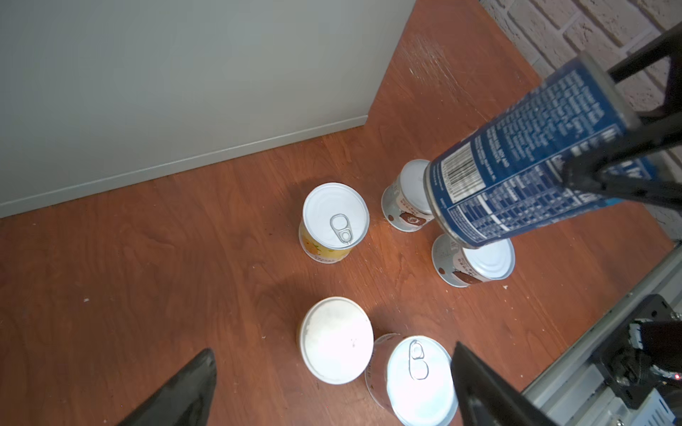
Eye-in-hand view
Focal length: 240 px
(1) Give the lateral move that would center the gripper on the tall dark-blue-labelled cylindrical can located at 517,176.
A) 11.6 centimetres left
B) 11.6 centimetres right
Solution: B)
(2) Along the direction of approach, how far does the tall dark-blue-labelled cylindrical can located at 517,176 lie ahead of the tips?
A) 14.9 centimetres
B) 8.3 centimetres
Solution: B)
(3) up or down, gripper frame, gripper line to the tall dark-blue-labelled cylindrical can located at 517,176, how far
A) 4.4 centimetres down
B) 4.4 centimetres up
Solution: B)
